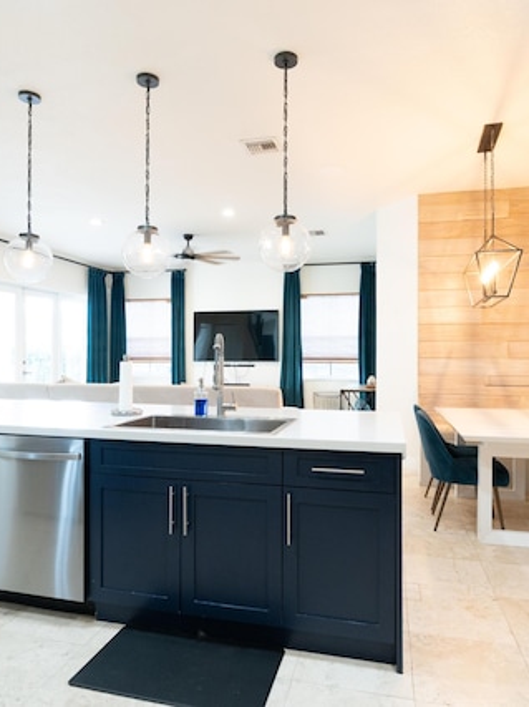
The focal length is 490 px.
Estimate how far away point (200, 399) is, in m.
2.609
